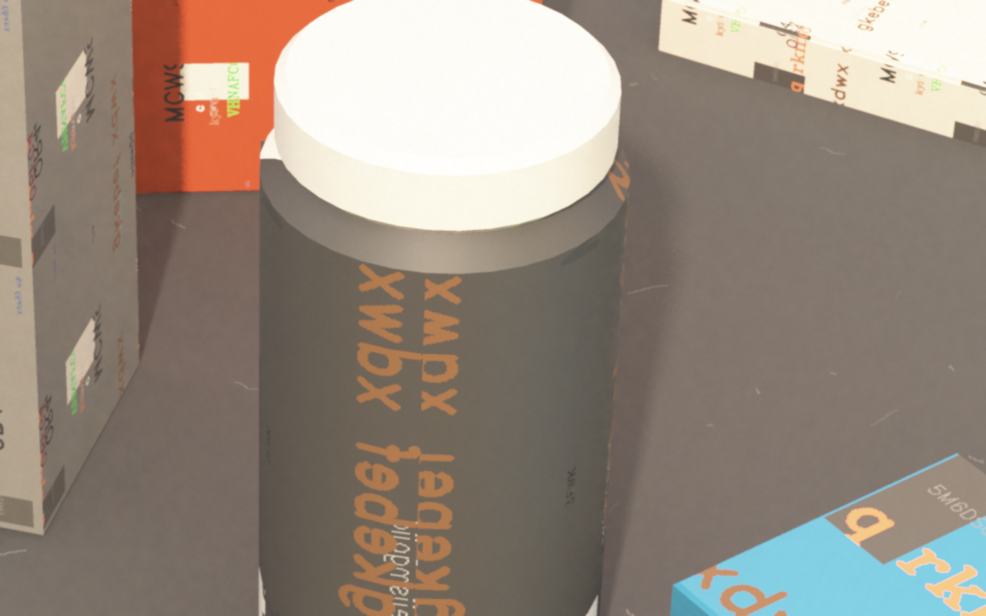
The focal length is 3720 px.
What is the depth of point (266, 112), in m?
0.830
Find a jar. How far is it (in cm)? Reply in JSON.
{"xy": [439, 313], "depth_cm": 62.5}
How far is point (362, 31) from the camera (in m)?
0.643
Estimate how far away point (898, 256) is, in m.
0.831
